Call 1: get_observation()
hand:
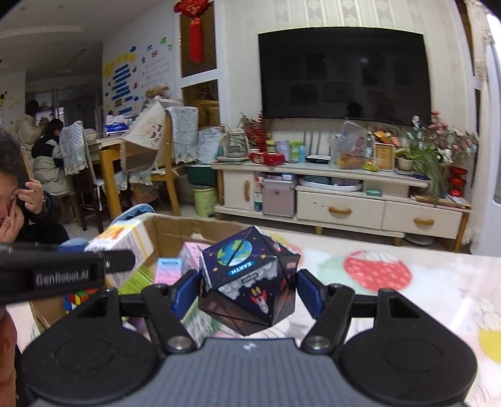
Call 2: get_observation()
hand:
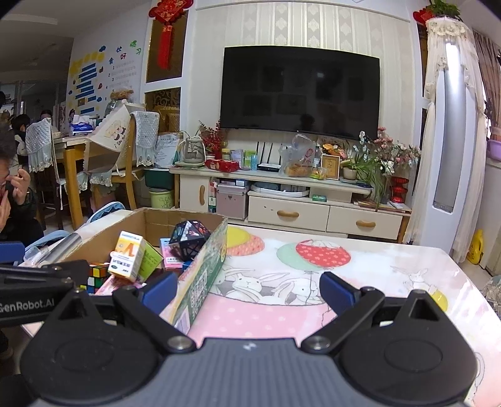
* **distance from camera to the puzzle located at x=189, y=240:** 0.35 metres
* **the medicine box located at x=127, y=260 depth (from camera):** 0.29 metres
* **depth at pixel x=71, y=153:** 1.25 metres
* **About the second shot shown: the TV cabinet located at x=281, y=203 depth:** 1.45 metres
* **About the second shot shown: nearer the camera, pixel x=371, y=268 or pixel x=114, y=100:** pixel x=371, y=268
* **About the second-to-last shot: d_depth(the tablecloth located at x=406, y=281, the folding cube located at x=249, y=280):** 0.22 metres
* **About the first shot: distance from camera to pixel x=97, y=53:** 2.14 metres
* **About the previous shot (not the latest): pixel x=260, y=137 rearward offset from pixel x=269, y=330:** 1.24 metres
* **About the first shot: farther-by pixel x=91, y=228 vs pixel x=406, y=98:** 0.57 metres
